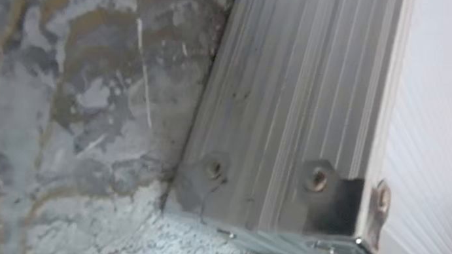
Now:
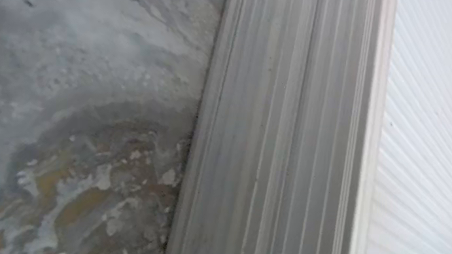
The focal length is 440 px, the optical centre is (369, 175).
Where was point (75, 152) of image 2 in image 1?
out of view
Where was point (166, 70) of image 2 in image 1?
out of view
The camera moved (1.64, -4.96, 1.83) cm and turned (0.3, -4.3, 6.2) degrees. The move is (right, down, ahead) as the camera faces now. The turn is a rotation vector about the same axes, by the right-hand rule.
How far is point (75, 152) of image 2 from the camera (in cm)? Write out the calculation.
Match in image 1: out of view, so can't triangulate
Estimated depth ≈ 10.8 cm
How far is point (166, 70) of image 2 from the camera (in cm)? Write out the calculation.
Match in image 1: out of view, so can't triangulate
Estimated depth ≈ 13.2 cm
